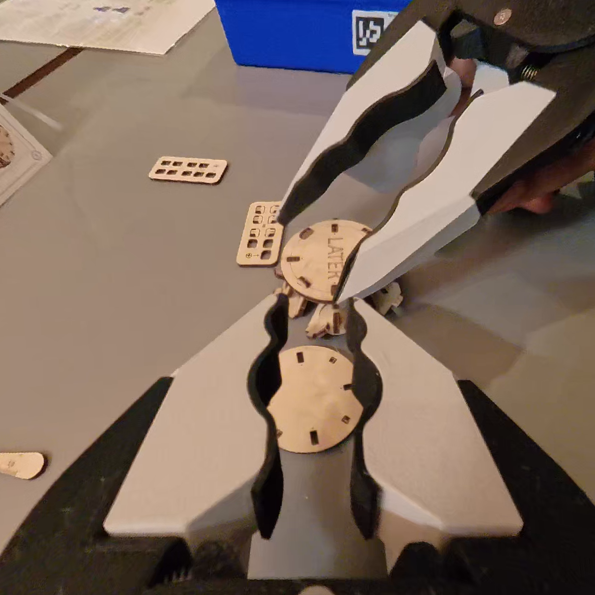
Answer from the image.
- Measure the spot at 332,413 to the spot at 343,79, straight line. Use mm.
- The real-world distance between the spot at 332,413 and the spot at 343,79 is approximately 300mm.
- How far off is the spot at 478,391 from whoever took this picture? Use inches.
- Relative to the camera, the spot at 478,391 sits at a depth of 3.4in.
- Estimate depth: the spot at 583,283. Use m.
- The spot at 583,283 sits 0.202m from the camera.
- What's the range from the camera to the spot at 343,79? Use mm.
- The spot at 343,79 lies at roughly 358mm from the camera.
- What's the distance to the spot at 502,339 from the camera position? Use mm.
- From the lens, the spot at 502,339 is about 189mm away.
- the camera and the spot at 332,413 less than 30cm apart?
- Yes.
